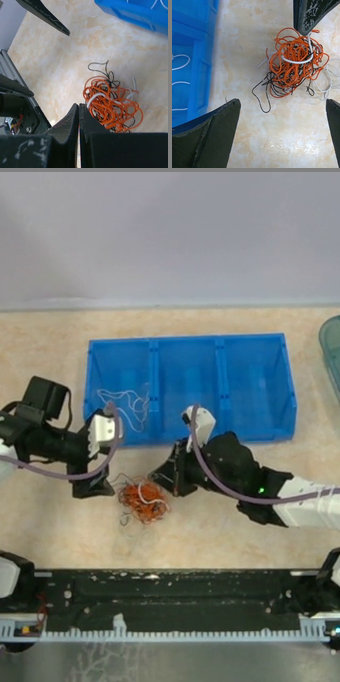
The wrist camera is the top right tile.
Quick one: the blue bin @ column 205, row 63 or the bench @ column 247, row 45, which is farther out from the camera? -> bench
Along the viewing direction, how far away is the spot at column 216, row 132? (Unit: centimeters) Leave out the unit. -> 10.3
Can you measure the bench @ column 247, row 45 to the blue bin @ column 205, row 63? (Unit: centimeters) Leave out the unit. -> 7.9
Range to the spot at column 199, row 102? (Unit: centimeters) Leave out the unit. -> 24.0
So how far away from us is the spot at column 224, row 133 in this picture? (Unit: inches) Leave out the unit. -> 4.5
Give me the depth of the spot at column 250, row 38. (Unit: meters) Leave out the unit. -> 0.277
